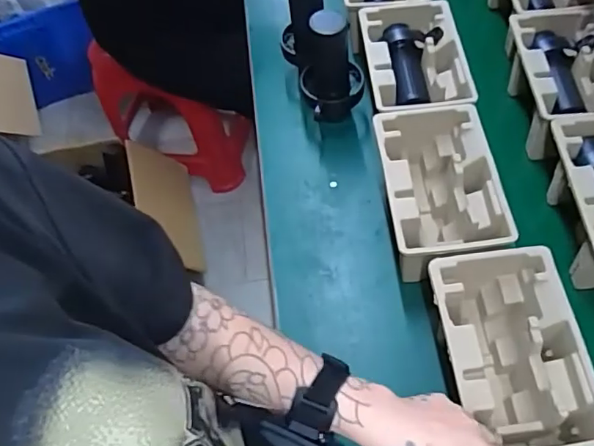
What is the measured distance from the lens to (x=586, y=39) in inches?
30.71

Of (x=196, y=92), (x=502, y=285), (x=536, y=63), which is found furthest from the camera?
(x=196, y=92)

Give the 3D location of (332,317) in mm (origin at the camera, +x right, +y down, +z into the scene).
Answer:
(51, 127, 683)

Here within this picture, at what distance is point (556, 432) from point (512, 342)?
11.0 cm

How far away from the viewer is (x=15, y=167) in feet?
0.91

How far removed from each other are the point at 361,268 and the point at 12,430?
0.57 meters

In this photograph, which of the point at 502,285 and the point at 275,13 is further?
the point at 275,13

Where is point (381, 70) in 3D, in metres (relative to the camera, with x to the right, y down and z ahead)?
(0.130, -0.224, 0.777)

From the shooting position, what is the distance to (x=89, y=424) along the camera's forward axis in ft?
0.69

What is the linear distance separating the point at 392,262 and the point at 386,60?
1.006 feet

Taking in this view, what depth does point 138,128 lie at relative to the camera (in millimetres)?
2020

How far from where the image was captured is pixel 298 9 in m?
0.88

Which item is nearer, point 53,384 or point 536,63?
point 53,384

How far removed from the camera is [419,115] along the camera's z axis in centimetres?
73.4

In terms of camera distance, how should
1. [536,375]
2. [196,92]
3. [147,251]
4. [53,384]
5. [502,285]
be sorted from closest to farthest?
1. [53,384]
2. [147,251]
3. [536,375]
4. [502,285]
5. [196,92]

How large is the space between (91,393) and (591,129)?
2.383 feet

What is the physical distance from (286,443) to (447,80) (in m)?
0.59

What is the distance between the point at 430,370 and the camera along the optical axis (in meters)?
0.62

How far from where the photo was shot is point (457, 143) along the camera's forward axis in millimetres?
721

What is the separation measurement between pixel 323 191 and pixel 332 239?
0.09 metres

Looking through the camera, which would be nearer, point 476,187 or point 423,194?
point 476,187

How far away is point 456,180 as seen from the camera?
0.68m

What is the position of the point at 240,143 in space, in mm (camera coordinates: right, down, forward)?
(-175, -261, 1793)
